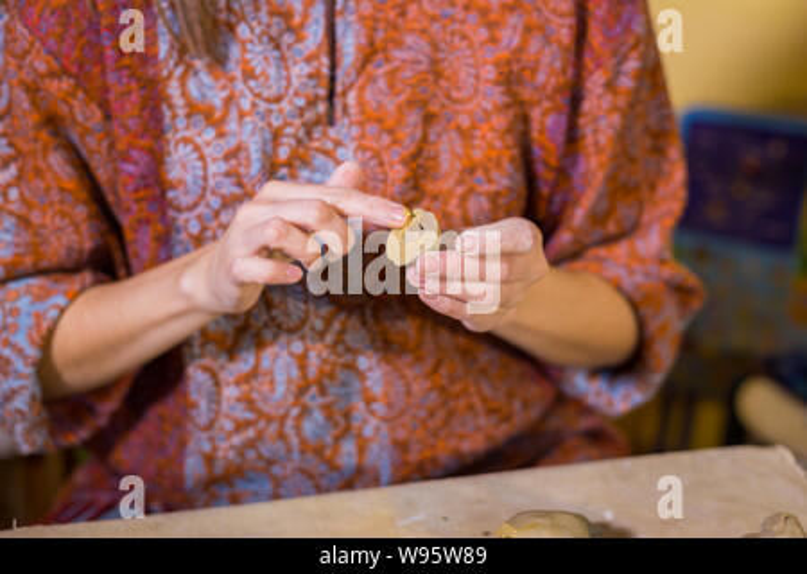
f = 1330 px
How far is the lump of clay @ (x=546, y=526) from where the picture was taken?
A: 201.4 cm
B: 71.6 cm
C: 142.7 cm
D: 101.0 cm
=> D
